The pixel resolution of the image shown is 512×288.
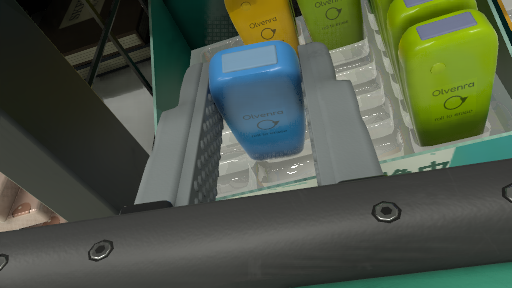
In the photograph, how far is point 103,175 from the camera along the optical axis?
0.161 metres

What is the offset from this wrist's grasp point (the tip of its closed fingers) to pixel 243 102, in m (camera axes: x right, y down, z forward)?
(-0.005, 0.012, -0.017)

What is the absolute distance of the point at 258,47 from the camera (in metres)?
0.138

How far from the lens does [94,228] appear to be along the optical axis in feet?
0.270

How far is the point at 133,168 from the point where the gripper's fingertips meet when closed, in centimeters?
6.7

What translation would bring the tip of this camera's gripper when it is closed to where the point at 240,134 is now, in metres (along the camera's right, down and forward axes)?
(-0.007, 0.022, 0.003)

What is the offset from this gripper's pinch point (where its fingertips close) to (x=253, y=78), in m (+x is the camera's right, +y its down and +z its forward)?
(-0.002, 0.005, -0.028)

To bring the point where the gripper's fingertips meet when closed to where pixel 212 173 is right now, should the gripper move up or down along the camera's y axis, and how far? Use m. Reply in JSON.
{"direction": "down", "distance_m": 0.034}

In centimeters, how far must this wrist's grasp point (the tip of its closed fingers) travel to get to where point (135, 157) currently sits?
6.6

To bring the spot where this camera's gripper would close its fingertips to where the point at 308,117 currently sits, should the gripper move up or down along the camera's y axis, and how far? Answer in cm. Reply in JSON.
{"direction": "down", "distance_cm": 1.8}

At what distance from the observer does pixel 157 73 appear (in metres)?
0.222

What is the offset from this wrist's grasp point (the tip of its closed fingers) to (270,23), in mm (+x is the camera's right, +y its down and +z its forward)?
(6, -37, 61)

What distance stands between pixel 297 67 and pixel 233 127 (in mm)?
36

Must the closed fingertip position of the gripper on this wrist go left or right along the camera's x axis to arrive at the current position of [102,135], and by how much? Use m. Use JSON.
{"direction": "left", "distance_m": 0.061}

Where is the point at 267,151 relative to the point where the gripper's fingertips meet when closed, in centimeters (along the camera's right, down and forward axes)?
(0.4, 2.9, 1.8)

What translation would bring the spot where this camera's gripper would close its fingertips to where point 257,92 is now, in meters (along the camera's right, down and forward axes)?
(-0.001, 0.009, -0.022)

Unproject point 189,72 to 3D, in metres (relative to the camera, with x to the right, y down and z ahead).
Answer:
(-0.024, -0.025, 0.154)

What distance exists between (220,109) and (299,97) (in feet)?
0.090

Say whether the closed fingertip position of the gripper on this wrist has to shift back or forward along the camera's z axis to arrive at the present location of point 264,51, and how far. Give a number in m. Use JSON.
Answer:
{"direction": "back", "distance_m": 0.027}

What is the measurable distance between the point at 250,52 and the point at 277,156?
0.199ft
